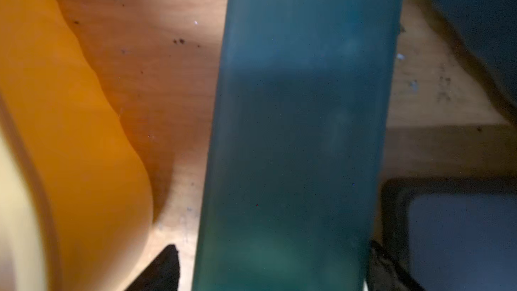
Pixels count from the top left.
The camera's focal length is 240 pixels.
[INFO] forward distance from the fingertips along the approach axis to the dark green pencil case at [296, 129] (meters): 0.016
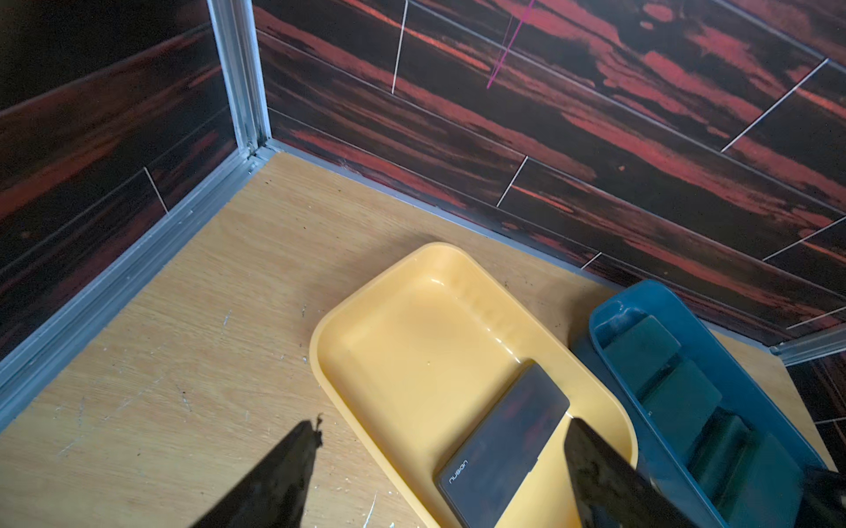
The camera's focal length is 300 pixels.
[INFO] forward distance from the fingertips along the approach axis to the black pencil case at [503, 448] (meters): 0.155
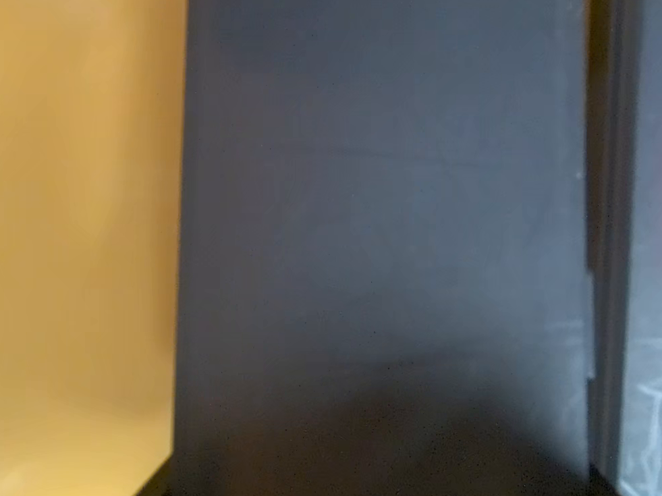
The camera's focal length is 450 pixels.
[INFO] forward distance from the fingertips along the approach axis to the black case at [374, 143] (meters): 0.017
